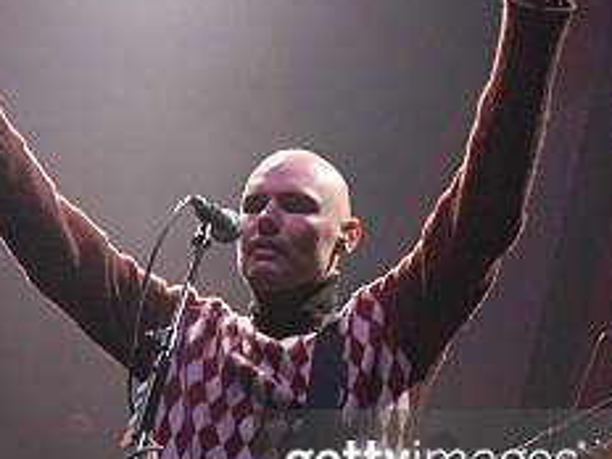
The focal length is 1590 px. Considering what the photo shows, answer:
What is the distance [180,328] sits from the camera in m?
3.37

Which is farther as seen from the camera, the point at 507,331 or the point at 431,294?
the point at 507,331

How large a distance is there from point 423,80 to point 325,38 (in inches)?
14.4

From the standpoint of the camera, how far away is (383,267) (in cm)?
511

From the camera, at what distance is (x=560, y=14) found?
10.4ft

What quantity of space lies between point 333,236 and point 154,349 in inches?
19.2

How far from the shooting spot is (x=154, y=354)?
340 cm

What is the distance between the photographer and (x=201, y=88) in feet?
17.7

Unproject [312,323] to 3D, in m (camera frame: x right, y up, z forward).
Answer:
(0.01, -0.20, 3.43)

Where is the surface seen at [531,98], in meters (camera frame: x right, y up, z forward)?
(0.43, 0.25, 3.16)

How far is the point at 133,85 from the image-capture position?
542 centimetres

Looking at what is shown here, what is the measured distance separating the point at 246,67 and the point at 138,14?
0.44 meters

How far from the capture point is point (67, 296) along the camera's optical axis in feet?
11.9

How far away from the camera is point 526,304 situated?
17.0 ft

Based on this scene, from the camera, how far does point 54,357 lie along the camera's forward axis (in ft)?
16.8

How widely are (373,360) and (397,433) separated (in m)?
0.16

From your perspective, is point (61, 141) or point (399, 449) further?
point (61, 141)

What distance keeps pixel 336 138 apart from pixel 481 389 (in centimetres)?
94

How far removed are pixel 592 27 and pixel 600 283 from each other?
89cm

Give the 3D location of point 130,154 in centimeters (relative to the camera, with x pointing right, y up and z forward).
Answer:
(-59, 25, 532)

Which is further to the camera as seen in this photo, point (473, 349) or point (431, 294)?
point (473, 349)
